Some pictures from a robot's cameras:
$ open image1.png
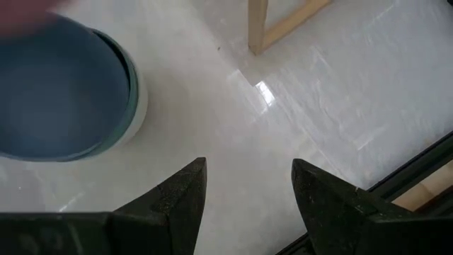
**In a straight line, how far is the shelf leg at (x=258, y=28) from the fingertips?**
7.8 inches

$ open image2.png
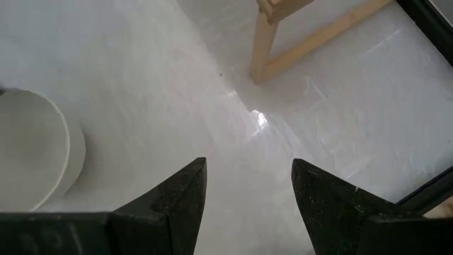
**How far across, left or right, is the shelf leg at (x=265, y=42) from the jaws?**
right by 1.0 inches

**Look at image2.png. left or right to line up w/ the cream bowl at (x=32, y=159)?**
left

